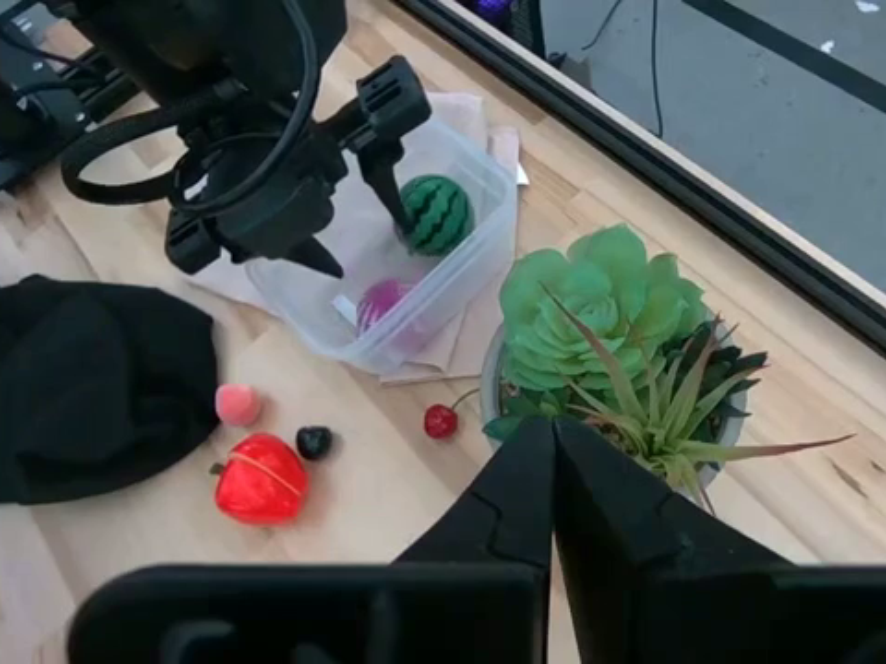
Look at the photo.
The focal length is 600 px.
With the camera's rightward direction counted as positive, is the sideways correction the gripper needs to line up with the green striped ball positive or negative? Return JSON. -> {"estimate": "negative"}
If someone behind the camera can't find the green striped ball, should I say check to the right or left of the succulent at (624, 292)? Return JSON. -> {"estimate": "left"}
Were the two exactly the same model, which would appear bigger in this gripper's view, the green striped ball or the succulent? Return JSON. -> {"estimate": "the succulent"}
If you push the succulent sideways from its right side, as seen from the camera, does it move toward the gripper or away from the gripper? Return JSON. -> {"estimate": "toward the gripper"}
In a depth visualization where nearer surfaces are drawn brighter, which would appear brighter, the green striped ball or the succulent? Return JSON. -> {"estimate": "the succulent"}
